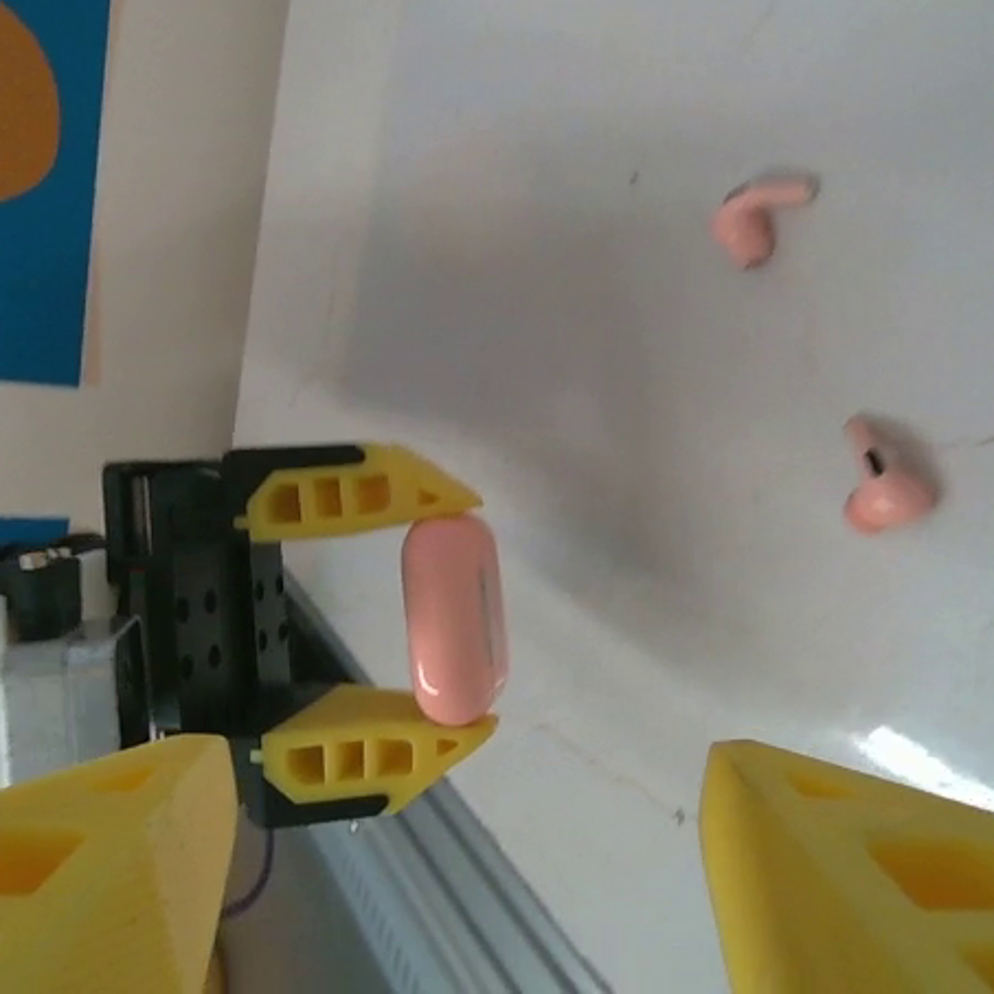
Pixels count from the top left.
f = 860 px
How far past the fingertips, in the pointing direction, is the earbud seen at (891, 499)?
Answer:
11.4 centimetres.
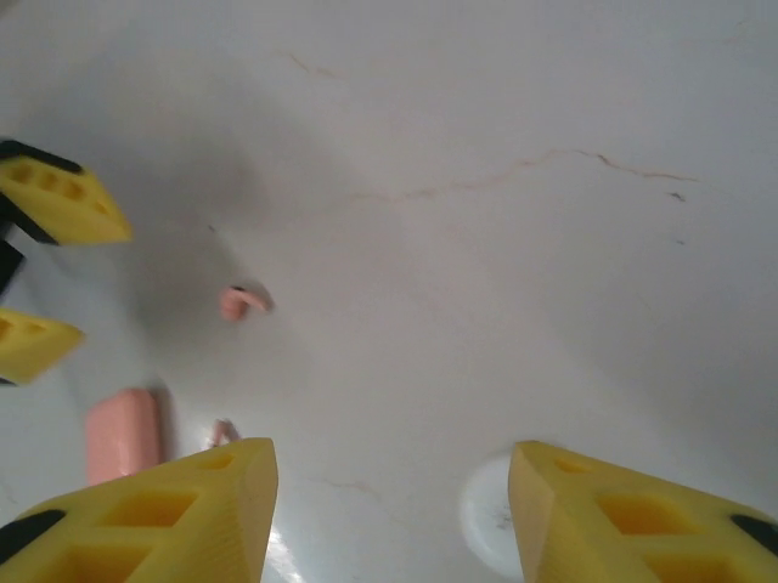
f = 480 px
How far past the fingertips, in the pointing direction, is the white disc?
Answer:
6.7 centimetres.
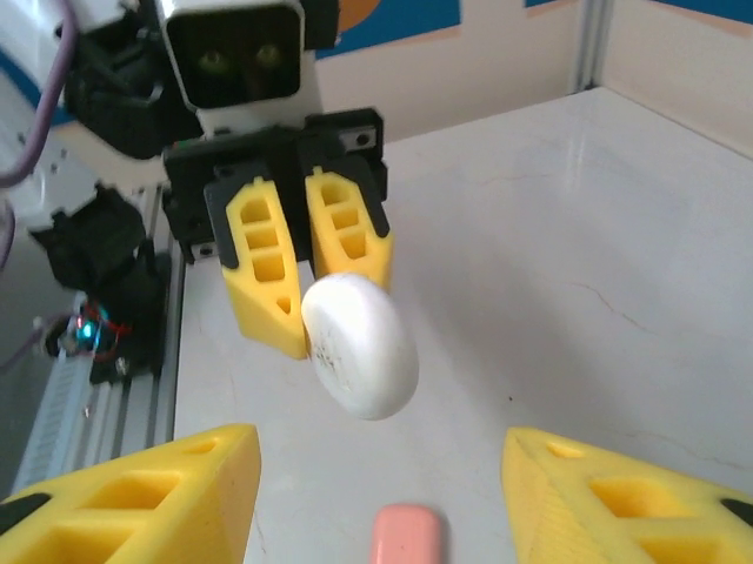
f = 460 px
How far past the fingertips, in the pointing direction, is the white disc?
Answer:
3.7 centimetres.
